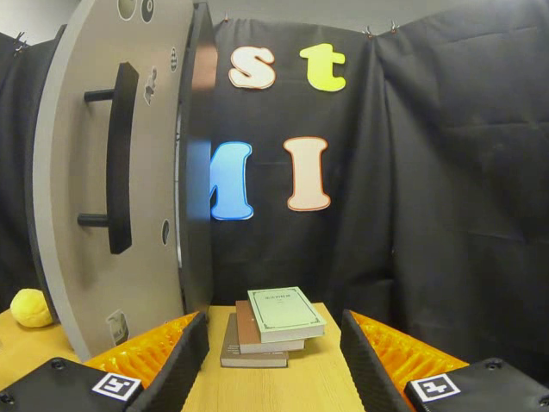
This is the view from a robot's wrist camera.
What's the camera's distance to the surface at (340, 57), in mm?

about 945 millimeters

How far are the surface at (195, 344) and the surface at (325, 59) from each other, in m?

about 1.127 meters

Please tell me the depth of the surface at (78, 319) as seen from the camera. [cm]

about 12.6 centimeters

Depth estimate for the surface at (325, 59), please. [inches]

about 36.8 inches

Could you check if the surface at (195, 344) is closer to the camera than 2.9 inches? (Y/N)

N

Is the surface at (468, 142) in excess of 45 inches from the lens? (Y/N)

N

